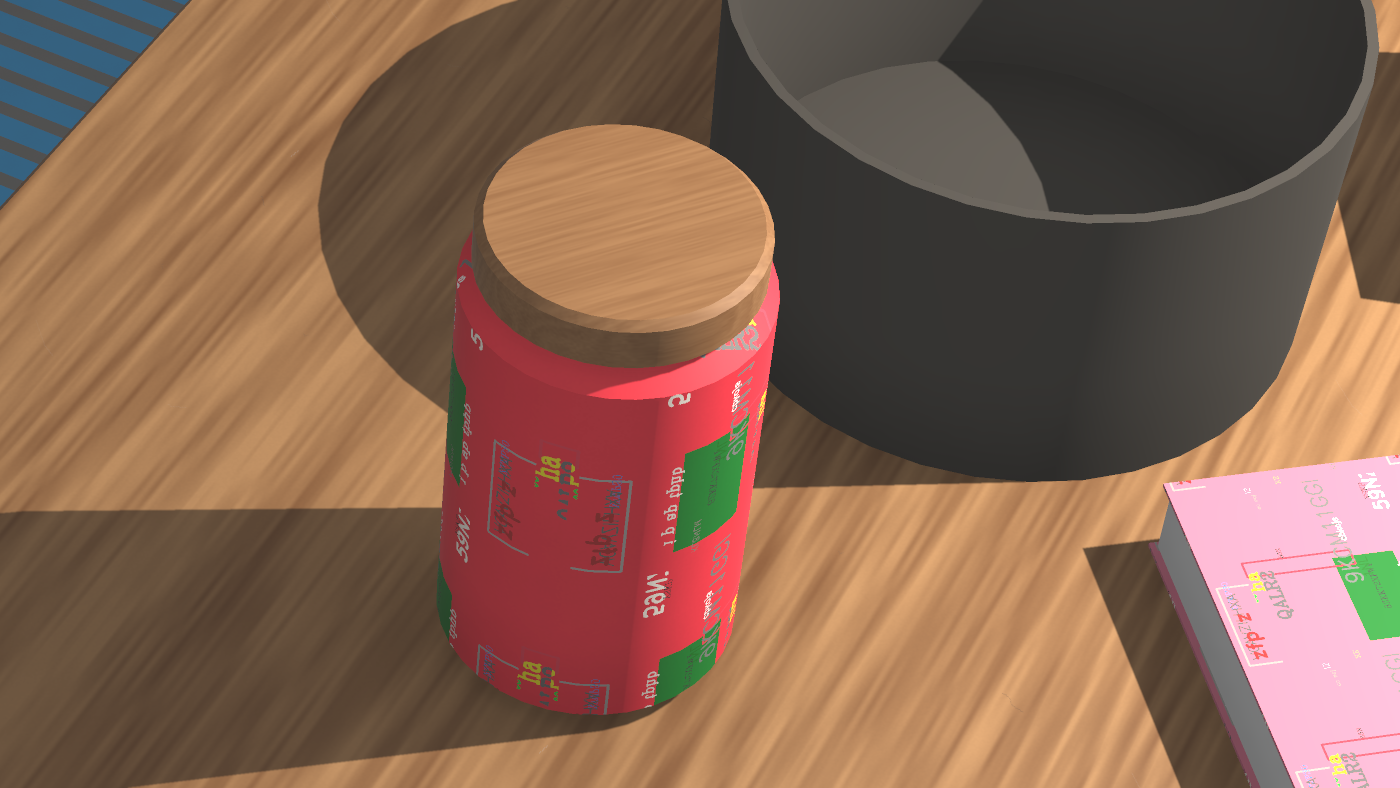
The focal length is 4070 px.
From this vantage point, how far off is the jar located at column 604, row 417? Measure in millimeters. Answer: 909 mm
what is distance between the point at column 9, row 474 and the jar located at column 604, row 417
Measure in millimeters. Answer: 195 mm
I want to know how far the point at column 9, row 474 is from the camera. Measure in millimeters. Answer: 1029 mm
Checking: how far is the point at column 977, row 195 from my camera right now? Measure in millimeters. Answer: 1129 mm
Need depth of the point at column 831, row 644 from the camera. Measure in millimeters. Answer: 1014 mm
